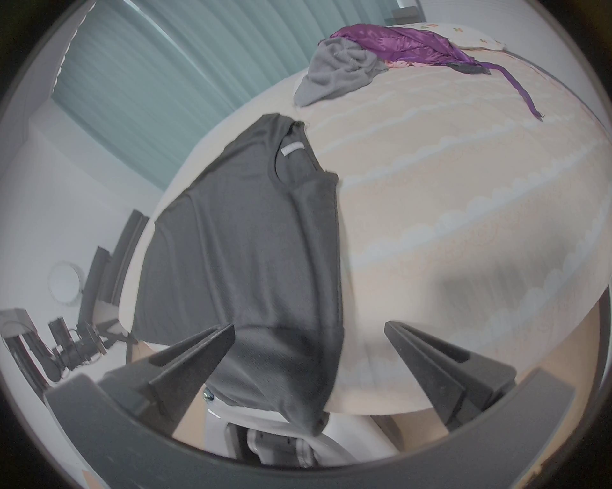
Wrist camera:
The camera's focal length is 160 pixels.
<question>depth of pixel x=238, y=173</question>
<answer>approx. 10.9 inches</answer>
<question>How far away from the viewer does pixel x=276, y=233 sit?</question>
<answer>approx. 6.5 inches</answer>
<question>Tell me the distance from the viewpoint to pixel x=319, y=311.</question>
<answer>approx. 4.3 inches</answer>
<question>Need depth of pixel x=167, y=154 from the camera.</question>
<answer>approx. 58.2 inches</answer>
<question>Depth-wise, which is further back, pixel x=213, y=178 or pixel x=233, y=256?</question>
<answer>pixel x=213, y=178</answer>
<question>Depth reading at pixel x=234, y=119?</question>
<answer>approx. 27.3 inches</answer>
